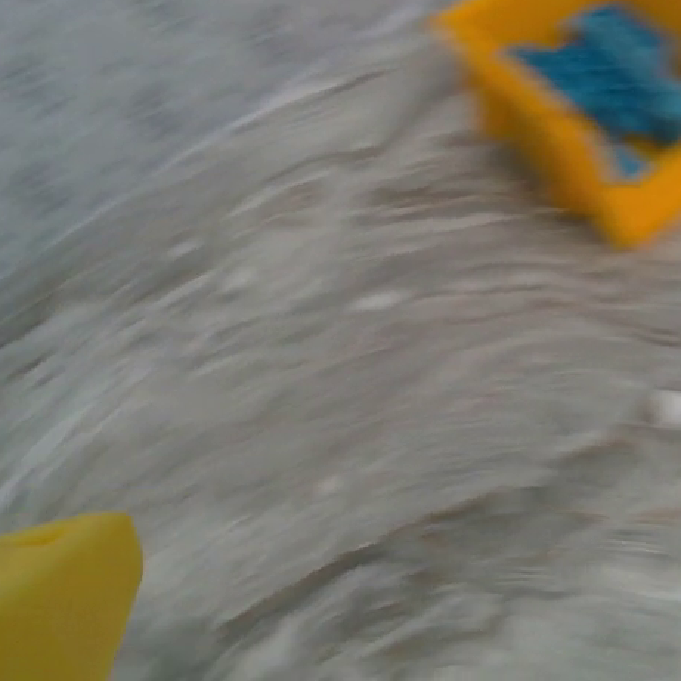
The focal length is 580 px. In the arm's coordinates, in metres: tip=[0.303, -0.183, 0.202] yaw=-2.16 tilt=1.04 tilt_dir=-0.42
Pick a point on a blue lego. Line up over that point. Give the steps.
Blue lego: at (618, 61)
Going straight down, the gripper lands at: (553, 640)
Offset right in the image ≈ 0.077 m
Offset up in the image ≈ 0.274 m
Image right, in the arm's axes = (cos(yaw), sin(yaw)) = (cos(-2.16), sin(-2.16)) = (-0.556, -0.831)
Image up, in the arm's axes = (-sin(yaw), cos(yaw)) = (0.831, -0.556)
Move = offset right * image right + offset up * image up = 0.077 * (-0.556, -0.831) + 0.274 * (0.831, -0.556) = (0.185, -0.216) m
Goal = tip + move = (0.303, -0.183) + (0.185, -0.216) = (0.488, -0.399) m
Distance to move = sqrt(0.185^2 + (-0.216)^2) = 0.284 m
Lined up to begin with (within 0.02 m)? 0.284 >= 0.02, so no
